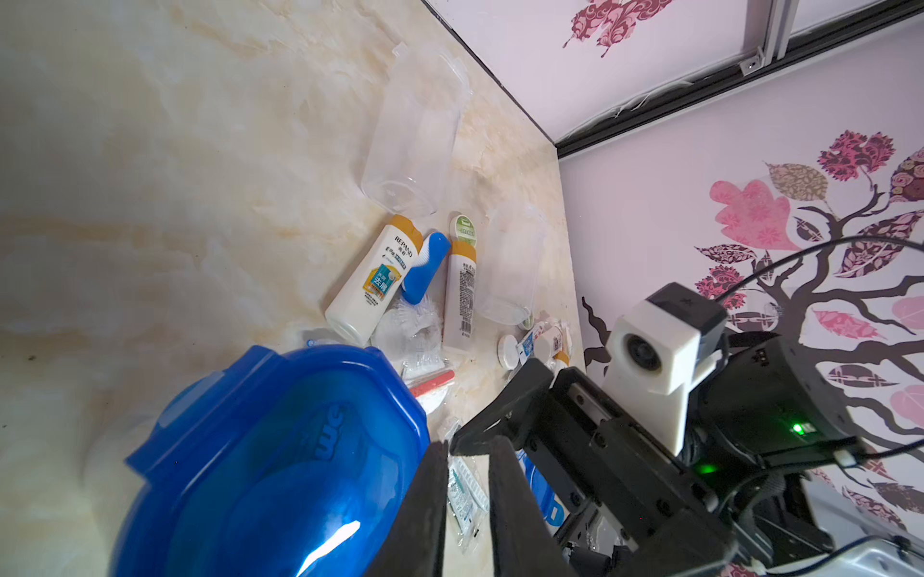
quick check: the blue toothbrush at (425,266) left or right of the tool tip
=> Left.
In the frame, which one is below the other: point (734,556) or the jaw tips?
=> Point (734,556).
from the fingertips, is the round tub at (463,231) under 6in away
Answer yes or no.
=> No.
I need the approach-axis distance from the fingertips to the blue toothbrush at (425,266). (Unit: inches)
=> 9.6in.
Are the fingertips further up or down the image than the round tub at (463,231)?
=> Down.
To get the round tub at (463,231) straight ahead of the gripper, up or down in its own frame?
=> Down.
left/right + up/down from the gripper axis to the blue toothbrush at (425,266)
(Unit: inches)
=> 1.7in to the left, 2.2in down.
